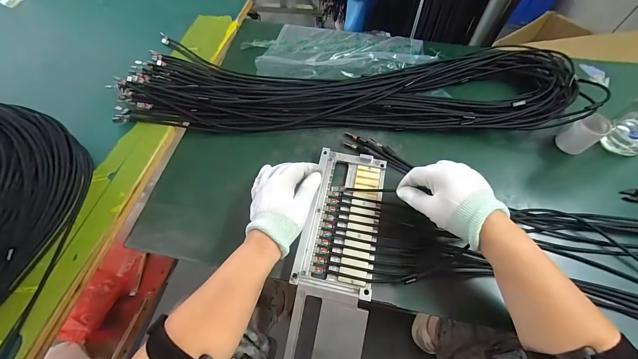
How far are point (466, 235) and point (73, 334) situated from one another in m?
0.755

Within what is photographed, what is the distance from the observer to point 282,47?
0.559m

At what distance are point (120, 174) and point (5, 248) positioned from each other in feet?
0.465

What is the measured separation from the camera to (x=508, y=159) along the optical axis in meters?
0.439

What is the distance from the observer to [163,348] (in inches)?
10.45

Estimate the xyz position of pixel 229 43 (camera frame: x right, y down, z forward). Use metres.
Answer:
(-0.179, -0.271, 0.562)

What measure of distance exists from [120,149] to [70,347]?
49.3 centimetres

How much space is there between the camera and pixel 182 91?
0.464 m

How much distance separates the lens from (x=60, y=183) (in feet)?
1.227

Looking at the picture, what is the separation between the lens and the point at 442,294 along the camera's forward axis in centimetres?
35.4

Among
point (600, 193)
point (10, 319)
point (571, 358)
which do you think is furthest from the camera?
point (600, 193)

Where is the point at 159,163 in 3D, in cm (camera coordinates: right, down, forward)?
(-24.6, -2.5, 43.7)

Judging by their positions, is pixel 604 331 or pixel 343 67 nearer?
pixel 604 331

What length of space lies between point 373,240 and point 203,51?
46.9 cm

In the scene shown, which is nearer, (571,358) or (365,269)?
(571,358)

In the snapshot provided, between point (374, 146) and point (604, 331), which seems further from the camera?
point (374, 146)

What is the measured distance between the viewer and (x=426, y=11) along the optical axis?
643 millimetres

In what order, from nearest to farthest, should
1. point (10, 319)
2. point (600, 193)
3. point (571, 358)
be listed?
point (571, 358), point (10, 319), point (600, 193)

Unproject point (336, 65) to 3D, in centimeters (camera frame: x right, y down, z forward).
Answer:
(3.2, -20.7, 51.3)

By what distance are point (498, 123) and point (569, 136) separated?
0.098 meters

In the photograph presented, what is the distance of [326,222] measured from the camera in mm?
386

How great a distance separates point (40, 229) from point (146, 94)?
0.240m

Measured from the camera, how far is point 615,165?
1.469ft
